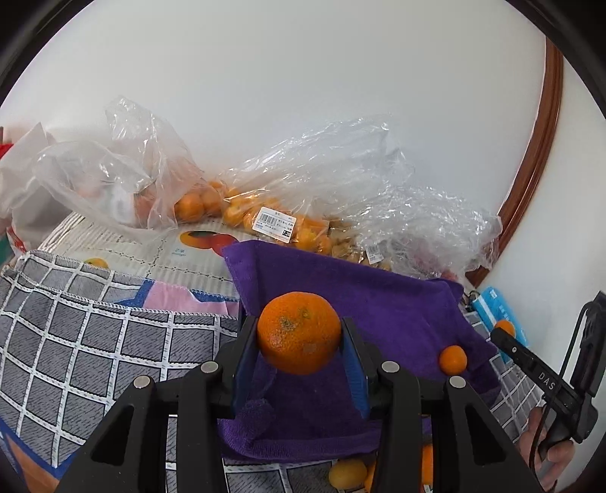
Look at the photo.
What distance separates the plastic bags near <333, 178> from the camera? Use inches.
13.1 in
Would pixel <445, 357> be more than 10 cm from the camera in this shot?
Yes
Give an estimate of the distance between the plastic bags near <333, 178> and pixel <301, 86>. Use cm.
16.3 cm
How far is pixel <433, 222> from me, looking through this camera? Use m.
0.313 m
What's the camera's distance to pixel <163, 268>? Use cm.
21.5 cm
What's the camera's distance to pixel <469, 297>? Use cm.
40.8 cm
